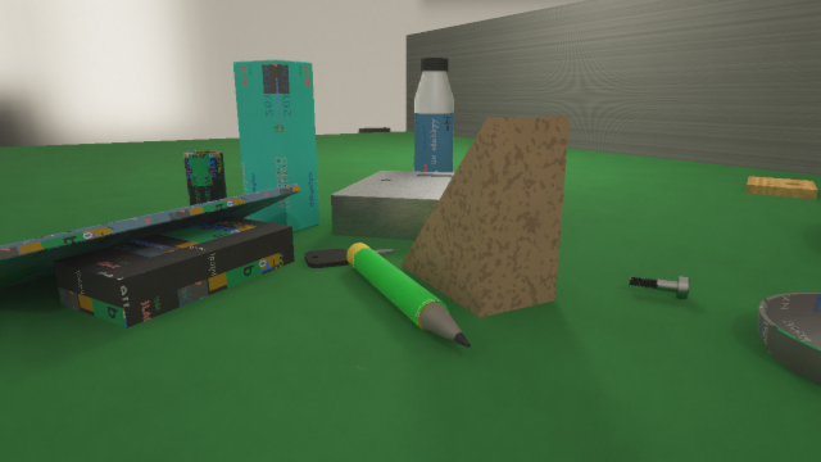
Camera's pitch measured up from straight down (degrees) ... 75
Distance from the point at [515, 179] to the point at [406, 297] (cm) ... 7.3
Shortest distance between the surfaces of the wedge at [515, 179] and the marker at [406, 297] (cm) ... 1.7
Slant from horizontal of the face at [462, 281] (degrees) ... 90
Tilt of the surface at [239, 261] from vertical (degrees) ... 0
